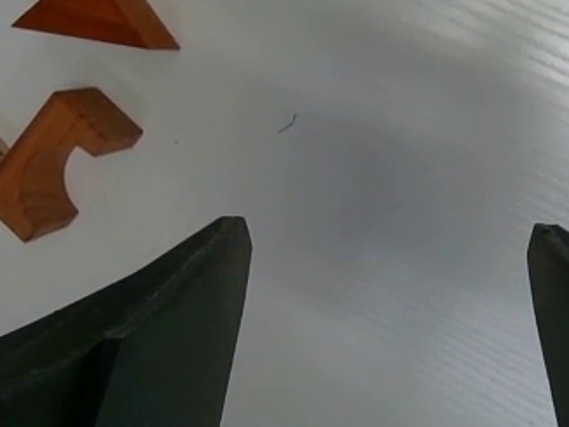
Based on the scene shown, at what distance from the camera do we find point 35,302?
1.124 ft

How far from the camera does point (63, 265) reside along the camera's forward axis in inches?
13.14

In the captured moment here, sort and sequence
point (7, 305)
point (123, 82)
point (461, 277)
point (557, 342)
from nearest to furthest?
point (557, 342) → point (461, 277) → point (123, 82) → point (7, 305)

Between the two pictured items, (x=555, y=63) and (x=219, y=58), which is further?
(x=219, y=58)

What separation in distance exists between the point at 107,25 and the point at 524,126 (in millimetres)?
166

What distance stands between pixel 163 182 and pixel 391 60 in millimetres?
113

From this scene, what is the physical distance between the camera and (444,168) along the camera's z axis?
0.891ft

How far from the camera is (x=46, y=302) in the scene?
0.341 metres

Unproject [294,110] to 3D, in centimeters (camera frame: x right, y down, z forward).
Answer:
(0.4, -4.3, 28.5)

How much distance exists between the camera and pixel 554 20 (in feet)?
0.805

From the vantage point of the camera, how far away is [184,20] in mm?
290

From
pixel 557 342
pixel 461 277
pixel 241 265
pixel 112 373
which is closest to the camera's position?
pixel 112 373

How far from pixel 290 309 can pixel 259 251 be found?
0.028m

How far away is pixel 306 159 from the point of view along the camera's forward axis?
28.8 centimetres

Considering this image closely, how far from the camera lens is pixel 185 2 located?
28.8 centimetres

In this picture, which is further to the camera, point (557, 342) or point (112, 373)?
point (557, 342)

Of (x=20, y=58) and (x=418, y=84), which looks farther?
(x=20, y=58)

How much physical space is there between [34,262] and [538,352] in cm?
22.8

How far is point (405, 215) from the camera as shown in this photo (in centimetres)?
28.1

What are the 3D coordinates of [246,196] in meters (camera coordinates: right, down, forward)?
(-0.015, -0.008, 0.300)

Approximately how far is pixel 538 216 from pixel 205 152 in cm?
14.2

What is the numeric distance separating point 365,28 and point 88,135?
11.7 cm

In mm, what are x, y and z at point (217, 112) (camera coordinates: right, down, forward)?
(-28, -43, 295)
